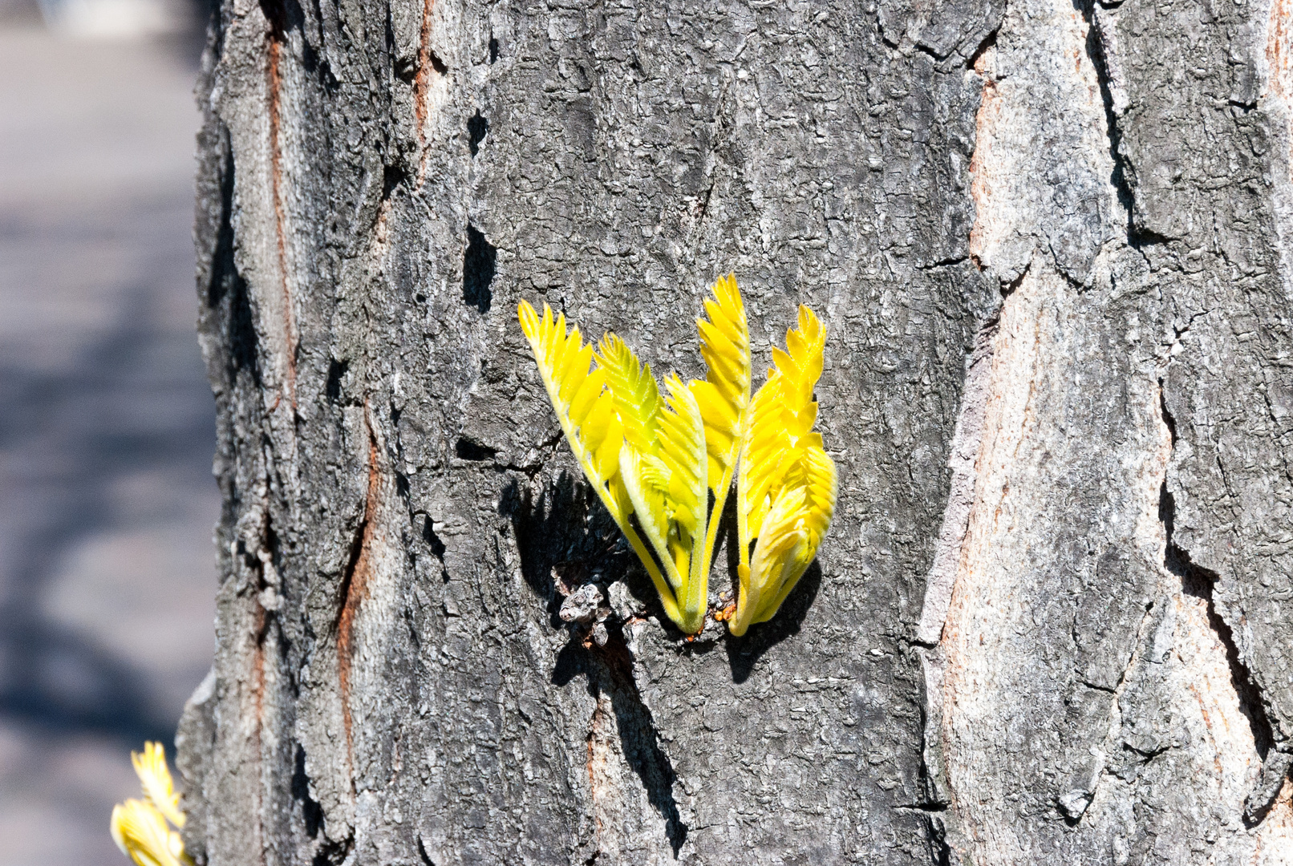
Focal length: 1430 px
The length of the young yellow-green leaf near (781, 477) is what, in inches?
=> 2 in
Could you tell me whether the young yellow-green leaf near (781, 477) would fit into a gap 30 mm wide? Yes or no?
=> yes
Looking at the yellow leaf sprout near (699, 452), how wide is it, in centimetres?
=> 5 cm
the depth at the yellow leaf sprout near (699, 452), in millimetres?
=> 234 mm
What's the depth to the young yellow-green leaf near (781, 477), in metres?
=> 0.24 m
